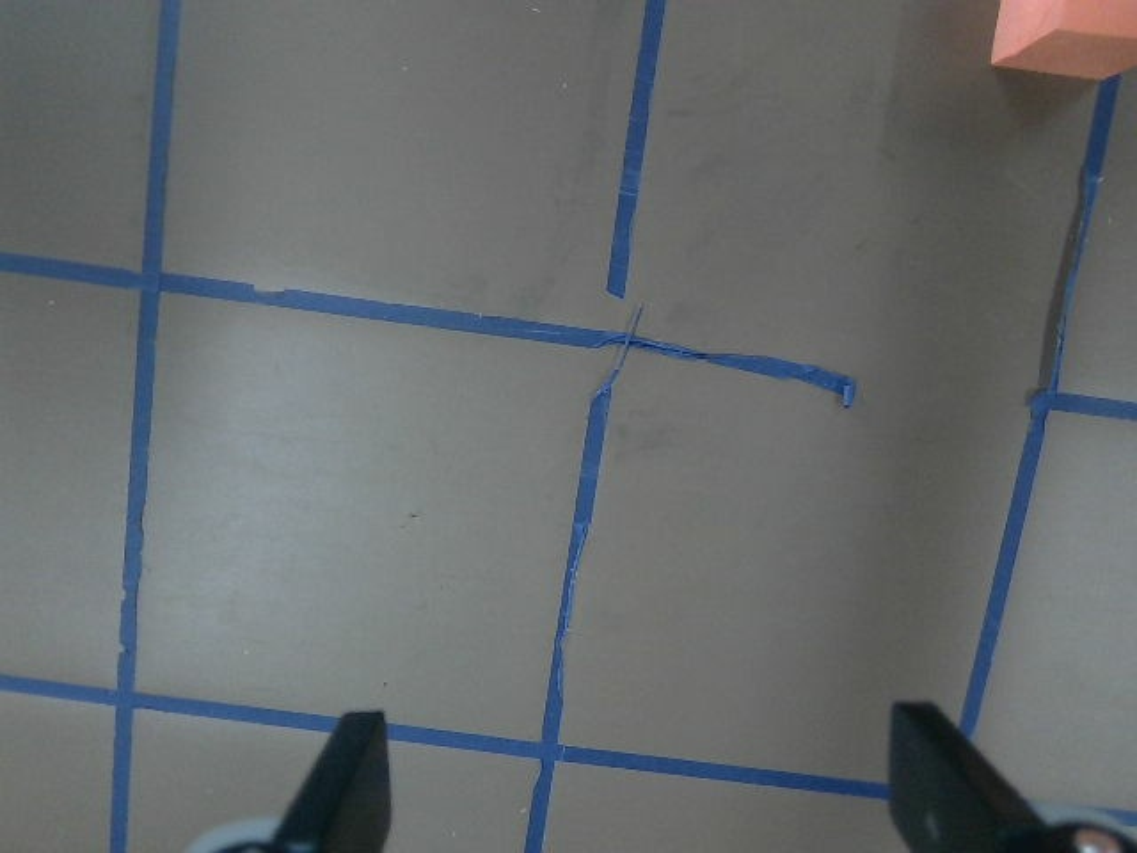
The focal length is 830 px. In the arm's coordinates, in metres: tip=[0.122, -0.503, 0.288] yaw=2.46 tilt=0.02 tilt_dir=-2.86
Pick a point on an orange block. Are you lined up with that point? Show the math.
Orange block: at (1056, 36)
Where the gripper would land: (592, 489)
Gap right in the image ≈ 0.211 m
Gap up in the image ≈ 0.211 m
Image right, in the arm's axes = (cos(yaw), sin(yaw)) = (cos(2.46), sin(2.46)) = (-0.777, 0.630)
Image up, in the arm's axes = (-sin(yaw), cos(yaw)) = (-0.630, -0.777)
Move = gap right × image right + gap up × image up = 0.211 × (-0.777, 0.630) + 0.211 × (-0.630, -0.777) = (-0.297, -0.031) m
Target = tip + move = (0.122, -0.503) + (-0.297, -0.031) = (-0.175, -0.534) m
Length of the move = √((-0.297)² + (-0.031)²) = 0.299 m
Lined up (within 0.02 m)? 0.299 ≥ 0.02, so no
